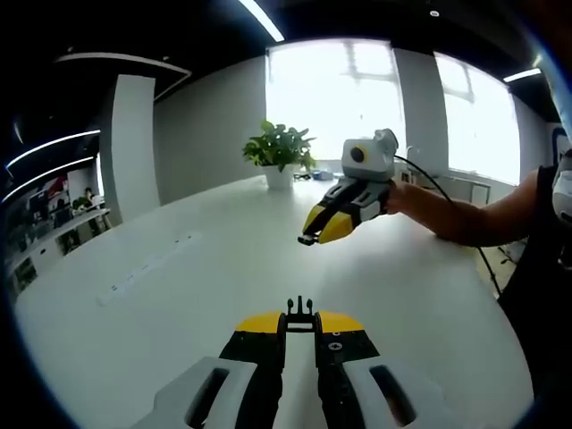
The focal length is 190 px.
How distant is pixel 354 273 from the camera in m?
0.264

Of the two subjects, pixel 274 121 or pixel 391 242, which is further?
pixel 274 121

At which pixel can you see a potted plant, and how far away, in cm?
(281, 152), 81.3 cm

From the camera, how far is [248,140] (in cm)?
231.2

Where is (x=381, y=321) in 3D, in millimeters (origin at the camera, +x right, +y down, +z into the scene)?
(94, 103, 172)

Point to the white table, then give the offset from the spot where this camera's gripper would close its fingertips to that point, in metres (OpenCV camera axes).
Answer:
[179,295], offset (-0.163, 0.049, 0.097)

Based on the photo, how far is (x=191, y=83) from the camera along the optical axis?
2.105m

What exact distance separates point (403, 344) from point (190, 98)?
3.504 meters

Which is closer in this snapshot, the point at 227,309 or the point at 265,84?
the point at 227,309

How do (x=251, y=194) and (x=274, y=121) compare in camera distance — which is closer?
(x=251, y=194)

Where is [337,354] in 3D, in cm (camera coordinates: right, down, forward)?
(1.7, 5.1, 6.2)

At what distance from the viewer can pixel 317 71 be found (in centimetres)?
184.5

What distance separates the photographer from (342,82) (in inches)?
71.74

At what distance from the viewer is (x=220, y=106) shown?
7.222 feet

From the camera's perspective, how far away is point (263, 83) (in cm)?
199.6

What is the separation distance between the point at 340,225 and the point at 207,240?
1.018 ft

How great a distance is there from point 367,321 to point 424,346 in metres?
0.072

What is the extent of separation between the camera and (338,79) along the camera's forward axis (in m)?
1.822

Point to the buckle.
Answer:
(299,310)

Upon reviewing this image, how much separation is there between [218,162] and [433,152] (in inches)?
114.24
